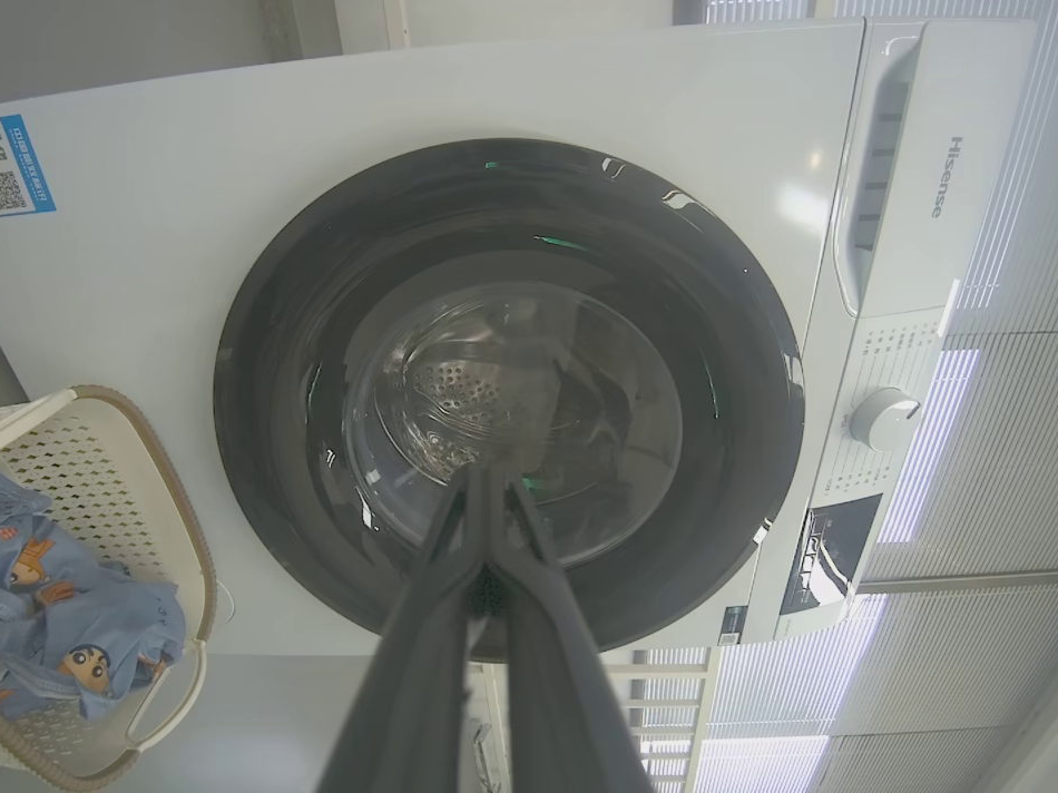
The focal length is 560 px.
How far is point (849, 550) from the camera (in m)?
0.52
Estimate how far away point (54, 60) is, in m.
0.51
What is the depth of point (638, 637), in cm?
50.2
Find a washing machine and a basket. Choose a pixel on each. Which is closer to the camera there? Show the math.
Washing machine: at (572, 260), depth ~ 38.1 cm
Basket: at (72, 440), depth ~ 45.5 cm
Compare the depths: 38.1 < 45.5
Closer to the camera: washing machine
